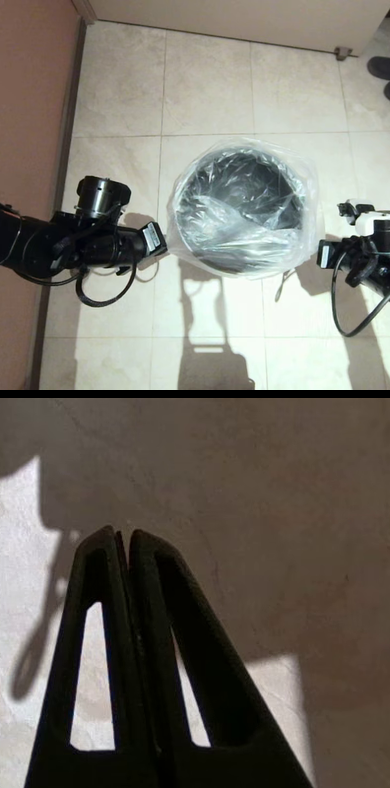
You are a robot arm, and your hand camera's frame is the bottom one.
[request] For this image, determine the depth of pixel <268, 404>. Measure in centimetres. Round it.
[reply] 30
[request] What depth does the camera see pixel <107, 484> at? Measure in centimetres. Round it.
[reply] 31
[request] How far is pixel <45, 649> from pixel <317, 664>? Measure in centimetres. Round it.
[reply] 14
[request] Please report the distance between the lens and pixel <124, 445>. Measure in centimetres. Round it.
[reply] 30
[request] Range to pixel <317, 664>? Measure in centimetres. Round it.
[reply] 35
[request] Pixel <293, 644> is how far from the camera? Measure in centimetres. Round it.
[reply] 34
